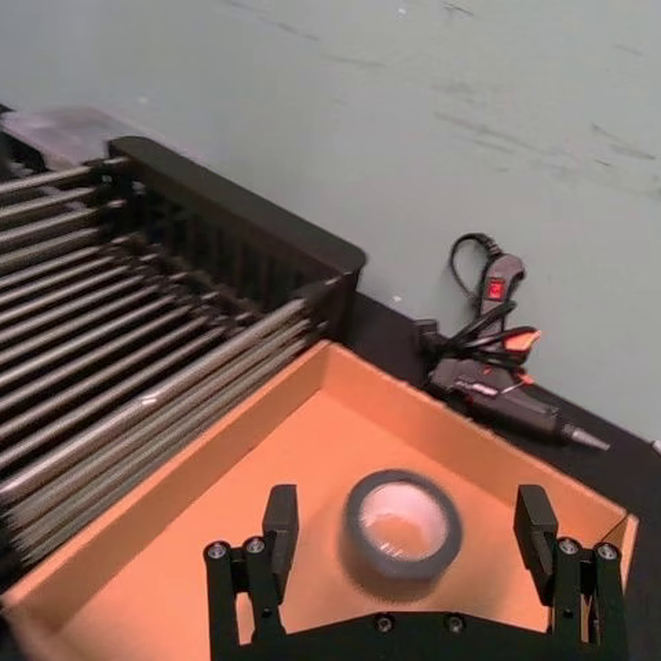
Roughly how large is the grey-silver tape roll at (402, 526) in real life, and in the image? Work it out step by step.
Physical size ≈ 6.0 cm
Edge pixels: (402, 470), (402, 596)
Apparent size = 596 − 470 = 126 px
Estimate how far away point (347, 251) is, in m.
0.33
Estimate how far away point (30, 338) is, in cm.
33.0
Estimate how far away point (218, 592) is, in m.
0.14
